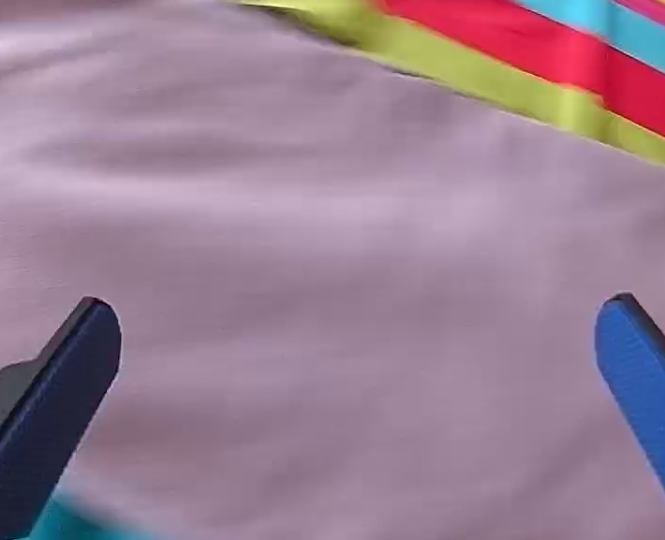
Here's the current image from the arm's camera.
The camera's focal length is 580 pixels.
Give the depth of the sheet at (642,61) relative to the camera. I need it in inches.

Roughly 12.0 in from the viewpoint.

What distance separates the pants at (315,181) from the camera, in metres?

Somewhere near 0.195 m.

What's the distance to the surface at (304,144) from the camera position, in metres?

0.203 m or so.

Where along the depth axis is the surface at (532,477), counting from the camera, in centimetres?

Its depth is about 15.8 cm.

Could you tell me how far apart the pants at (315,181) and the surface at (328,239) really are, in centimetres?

It comes to 2.3 cm.

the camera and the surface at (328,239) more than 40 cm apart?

nope

